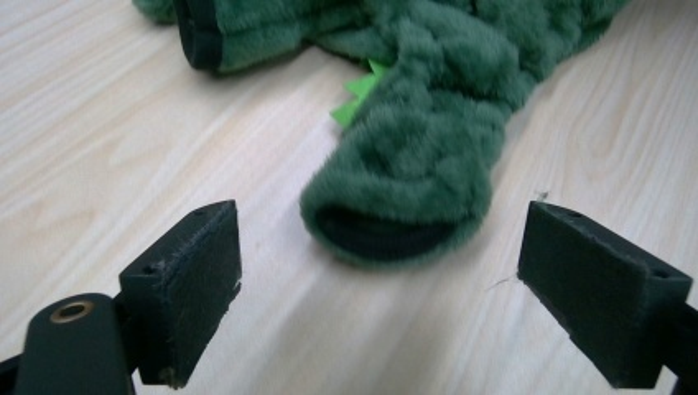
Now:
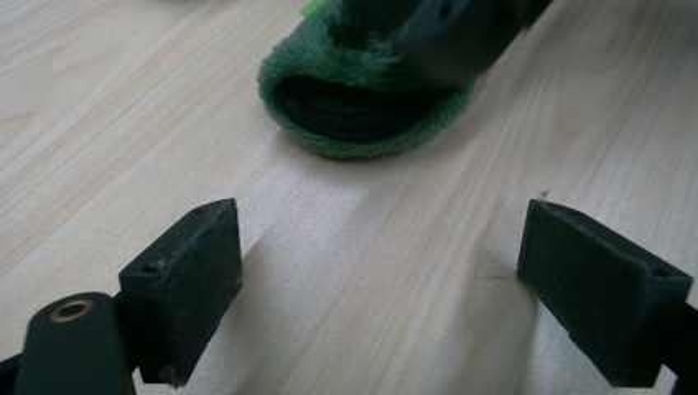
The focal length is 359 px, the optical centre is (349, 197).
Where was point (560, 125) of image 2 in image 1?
hidden
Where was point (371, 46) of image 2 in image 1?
[399, 171]
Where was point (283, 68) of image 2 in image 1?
[323, 199]
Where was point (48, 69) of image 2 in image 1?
[105, 165]
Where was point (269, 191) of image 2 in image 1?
[308, 295]
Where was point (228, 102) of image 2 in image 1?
[267, 203]
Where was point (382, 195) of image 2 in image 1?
[407, 300]
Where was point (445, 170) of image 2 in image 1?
[462, 276]
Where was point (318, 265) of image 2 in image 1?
[353, 369]
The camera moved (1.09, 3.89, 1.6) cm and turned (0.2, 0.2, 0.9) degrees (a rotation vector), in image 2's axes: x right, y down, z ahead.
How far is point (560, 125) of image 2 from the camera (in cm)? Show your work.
Same point in image 1: hidden, so can't triangulate
Depth ≈ 12.8 cm
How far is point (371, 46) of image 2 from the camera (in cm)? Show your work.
Same point in image 1: (399, 171)
Lens distortion: small
Without the rotation = (399, 171) rotated by (-0.2, -0.2, -0.9) degrees = (397, 171)
Shift in y = 171 − 46 = 125 px
Pixels from centre = 171 − 197 = -26 px
Depth = (focal length × move down − pixels from centre × move ahead) / shift = (359 × 3.89 − (-26) × 1.6) / 125 = (1396.51 − (-41.6)) / 125 = 1438.11 / 125 = 11.5 cm
